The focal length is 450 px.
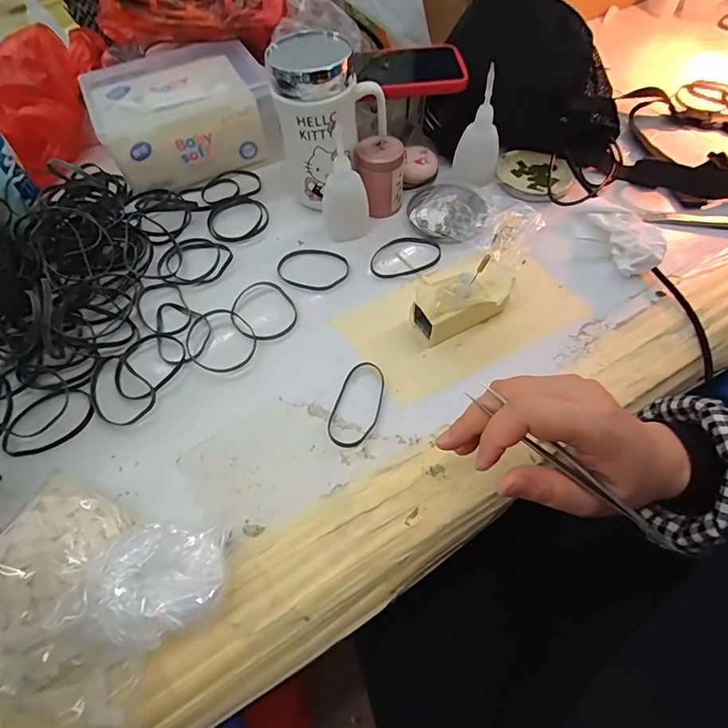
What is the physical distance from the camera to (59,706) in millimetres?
252

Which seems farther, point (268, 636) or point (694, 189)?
point (694, 189)

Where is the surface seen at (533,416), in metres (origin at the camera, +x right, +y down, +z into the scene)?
(0.085, 0.027, 0.226)

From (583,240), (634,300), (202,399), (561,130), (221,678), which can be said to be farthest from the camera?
(561,130)

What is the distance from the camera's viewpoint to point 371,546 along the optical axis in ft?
0.964

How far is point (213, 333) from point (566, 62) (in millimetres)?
441

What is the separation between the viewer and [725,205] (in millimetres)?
454

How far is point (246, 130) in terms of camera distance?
48.5 cm

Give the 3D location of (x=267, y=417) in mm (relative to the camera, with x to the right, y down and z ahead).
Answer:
(-76, 42, 351)

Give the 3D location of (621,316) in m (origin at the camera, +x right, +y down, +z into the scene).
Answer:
(0.222, -0.041, 0.386)

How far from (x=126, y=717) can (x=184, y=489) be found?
5.11 inches

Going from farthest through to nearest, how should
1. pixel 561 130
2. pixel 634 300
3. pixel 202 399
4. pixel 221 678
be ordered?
pixel 561 130, pixel 634 300, pixel 202 399, pixel 221 678

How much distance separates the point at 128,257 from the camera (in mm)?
420

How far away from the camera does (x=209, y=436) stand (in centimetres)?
34.4

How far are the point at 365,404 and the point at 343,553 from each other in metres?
0.111

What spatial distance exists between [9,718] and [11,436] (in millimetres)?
185

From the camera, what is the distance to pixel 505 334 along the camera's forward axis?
384mm

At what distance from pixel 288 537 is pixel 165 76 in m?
0.486

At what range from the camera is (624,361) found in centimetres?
36.1

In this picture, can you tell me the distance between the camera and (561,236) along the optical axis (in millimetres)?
439

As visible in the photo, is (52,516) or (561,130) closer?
(52,516)

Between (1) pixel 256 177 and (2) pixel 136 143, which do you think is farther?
(1) pixel 256 177

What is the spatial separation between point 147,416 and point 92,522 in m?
0.092
